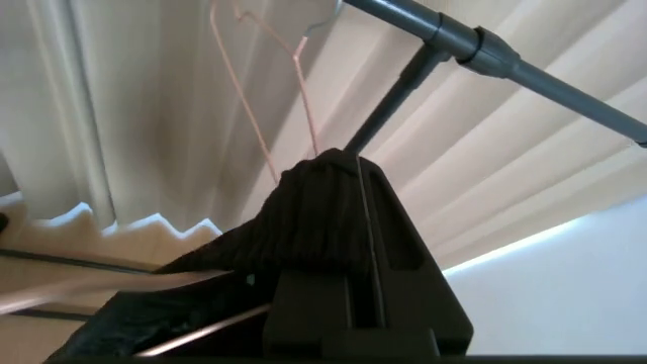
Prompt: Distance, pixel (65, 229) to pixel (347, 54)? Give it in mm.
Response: 1175 mm.

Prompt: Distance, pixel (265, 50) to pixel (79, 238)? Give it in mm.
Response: 1033 mm.

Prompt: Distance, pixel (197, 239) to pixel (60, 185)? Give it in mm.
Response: 497 mm.

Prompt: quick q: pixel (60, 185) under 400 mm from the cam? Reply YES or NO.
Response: NO.

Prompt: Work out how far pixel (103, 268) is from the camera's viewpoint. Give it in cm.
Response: 113.1 cm.

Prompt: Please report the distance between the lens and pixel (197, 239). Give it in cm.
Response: 132.2 cm.

